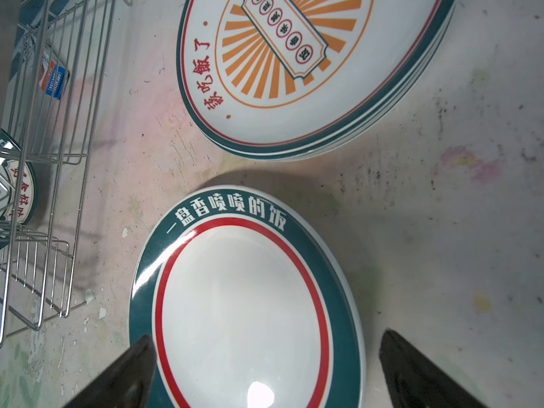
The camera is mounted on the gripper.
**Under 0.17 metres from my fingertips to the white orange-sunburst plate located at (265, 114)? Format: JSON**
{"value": true}

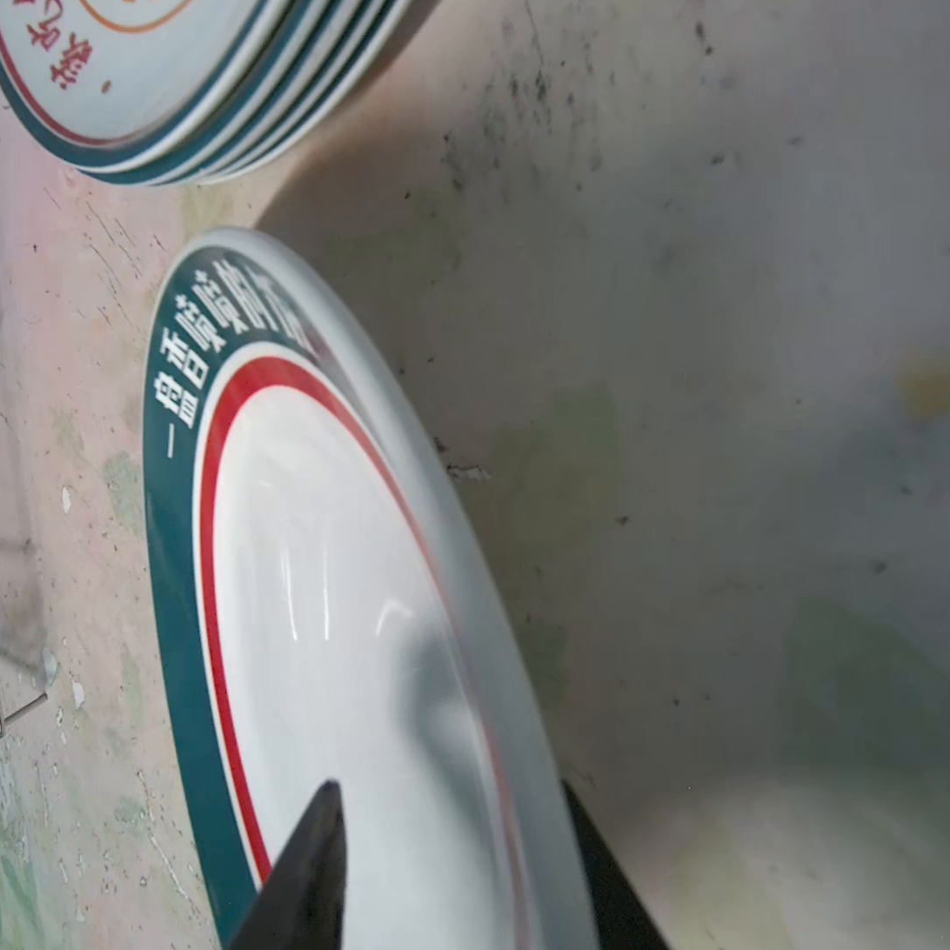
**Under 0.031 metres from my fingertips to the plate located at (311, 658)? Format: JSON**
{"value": false}

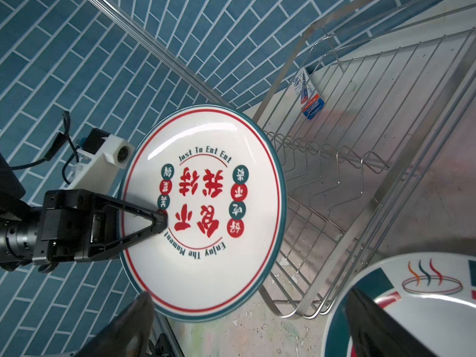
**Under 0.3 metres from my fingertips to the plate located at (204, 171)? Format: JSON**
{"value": true}

